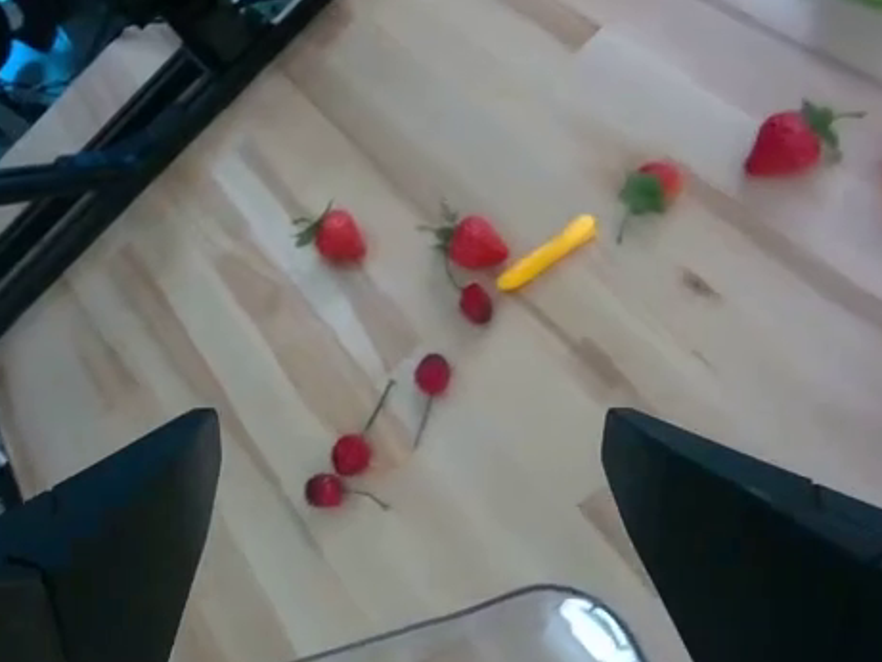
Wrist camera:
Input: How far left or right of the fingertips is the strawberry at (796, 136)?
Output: Right by 20.4 centimeters
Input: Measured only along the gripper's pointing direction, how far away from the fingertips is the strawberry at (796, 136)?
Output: Approximately 23.0 centimeters
